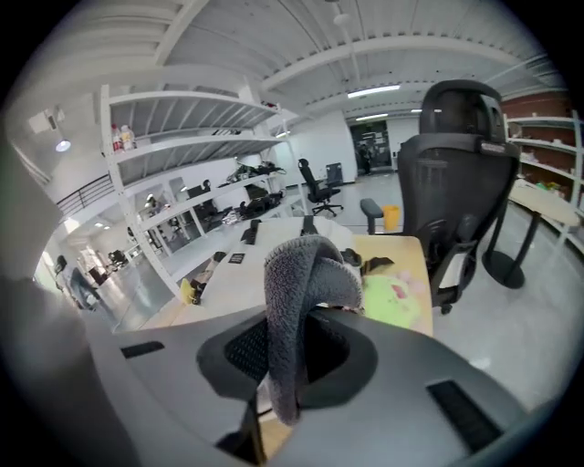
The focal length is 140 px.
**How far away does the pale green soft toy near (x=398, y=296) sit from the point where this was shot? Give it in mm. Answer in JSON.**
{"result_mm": 165}

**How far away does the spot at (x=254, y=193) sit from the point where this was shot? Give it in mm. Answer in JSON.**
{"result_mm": 4458}

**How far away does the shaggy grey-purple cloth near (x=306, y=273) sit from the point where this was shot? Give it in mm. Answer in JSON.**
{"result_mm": 80}

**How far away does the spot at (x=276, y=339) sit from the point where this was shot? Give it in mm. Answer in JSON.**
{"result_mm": 75}

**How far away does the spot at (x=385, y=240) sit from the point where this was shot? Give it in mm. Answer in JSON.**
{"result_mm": 351}

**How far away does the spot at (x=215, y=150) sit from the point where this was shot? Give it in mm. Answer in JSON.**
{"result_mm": 1194}

